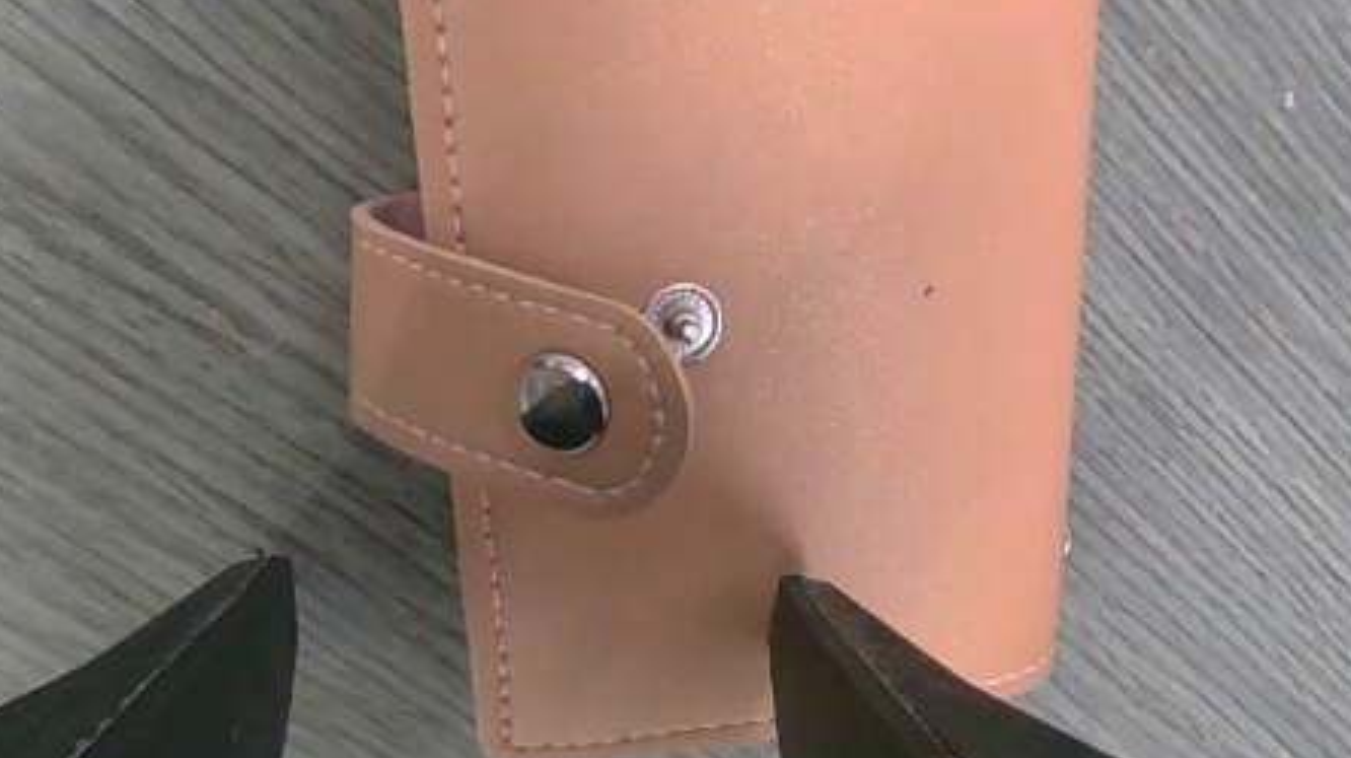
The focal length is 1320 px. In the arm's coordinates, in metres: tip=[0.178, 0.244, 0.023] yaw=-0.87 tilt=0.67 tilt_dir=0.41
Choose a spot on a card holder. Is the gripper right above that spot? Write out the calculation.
Card holder: at (722, 275)
Going straight down, the gripper lands at: (519, 603)
Offset right in the image ≈ 0.020 m
Offset up in the image ≈ 0.037 m
Image right, in the arm's axes = (cos(yaw), sin(yaw)) = (cos(-0.87), sin(-0.87)) = (0.645, -0.764)
Image up, in the arm's axes = (-sin(yaw), cos(yaw)) = (0.764, 0.645)
Move = offset right * image right + offset up * image up = 0.020 * (0.645, -0.764) + 0.037 * (0.764, 0.645) = (0.041, 0.009) m
Target = tip + move = (0.178, 0.244) + (0.041, 0.009) = (0.219, 0.253) m
Distance to move = sqrt(0.041^2 + 0.009^2) = 0.042 m
Lined up (within 0.02 m)? 0.042 >= 0.02, so no
